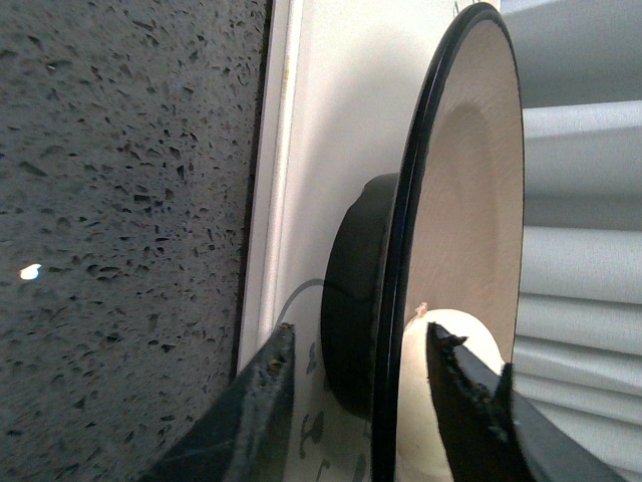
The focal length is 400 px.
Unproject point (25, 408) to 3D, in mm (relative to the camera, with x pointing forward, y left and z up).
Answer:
(67, 50, -27)

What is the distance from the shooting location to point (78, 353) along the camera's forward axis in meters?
0.074

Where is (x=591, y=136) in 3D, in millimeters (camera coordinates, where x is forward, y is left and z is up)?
(312, -213, 87)

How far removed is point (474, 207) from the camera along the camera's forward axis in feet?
0.689

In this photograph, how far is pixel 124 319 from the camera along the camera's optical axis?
8.2cm

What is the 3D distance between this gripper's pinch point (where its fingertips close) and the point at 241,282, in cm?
3.3

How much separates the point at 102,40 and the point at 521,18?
0.396 metres

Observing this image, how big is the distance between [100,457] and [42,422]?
15 millimetres

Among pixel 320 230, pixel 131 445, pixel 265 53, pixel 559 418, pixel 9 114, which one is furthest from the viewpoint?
pixel 559 418

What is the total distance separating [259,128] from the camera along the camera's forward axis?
112mm

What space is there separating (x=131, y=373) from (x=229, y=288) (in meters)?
0.031

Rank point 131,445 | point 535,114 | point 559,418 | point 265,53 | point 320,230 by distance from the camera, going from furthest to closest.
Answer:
point 535,114
point 559,418
point 320,230
point 265,53
point 131,445

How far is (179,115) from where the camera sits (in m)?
0.091

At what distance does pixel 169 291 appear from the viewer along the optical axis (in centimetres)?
9.0

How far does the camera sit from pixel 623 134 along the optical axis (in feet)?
0.985

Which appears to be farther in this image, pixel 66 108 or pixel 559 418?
pixel 559 418

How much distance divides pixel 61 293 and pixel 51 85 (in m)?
0.036

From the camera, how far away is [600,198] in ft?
1.108

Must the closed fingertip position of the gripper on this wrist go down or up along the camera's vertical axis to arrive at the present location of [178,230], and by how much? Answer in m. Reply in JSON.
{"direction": "up", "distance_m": 0.026}

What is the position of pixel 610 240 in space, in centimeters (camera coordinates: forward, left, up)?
(30.6, -22.3, 0.4)

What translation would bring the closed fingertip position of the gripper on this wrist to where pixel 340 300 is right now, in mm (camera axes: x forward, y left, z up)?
(31, 2, 5)

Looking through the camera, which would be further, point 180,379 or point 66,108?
point 180,379

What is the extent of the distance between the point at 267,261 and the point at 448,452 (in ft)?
0.204

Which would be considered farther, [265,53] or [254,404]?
[265,53]

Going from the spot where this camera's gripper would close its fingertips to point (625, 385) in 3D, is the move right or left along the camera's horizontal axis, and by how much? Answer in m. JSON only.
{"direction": "right", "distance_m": 0.214}

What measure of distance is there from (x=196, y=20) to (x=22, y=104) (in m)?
0.046

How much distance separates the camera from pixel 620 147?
307 millimetres
